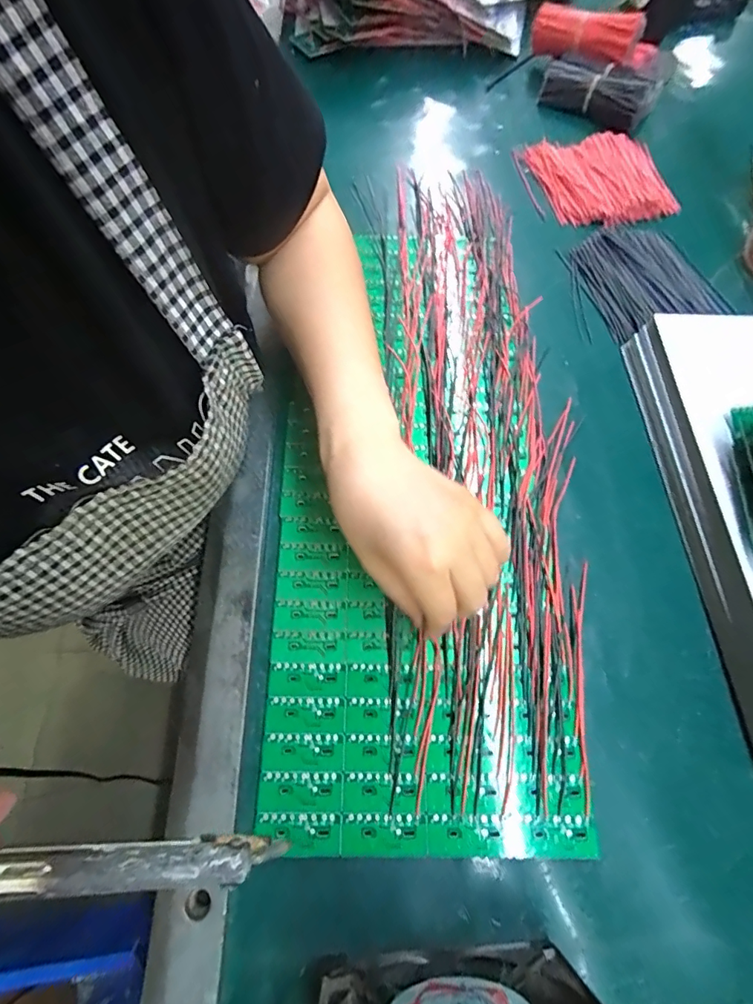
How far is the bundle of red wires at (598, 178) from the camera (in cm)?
48.6
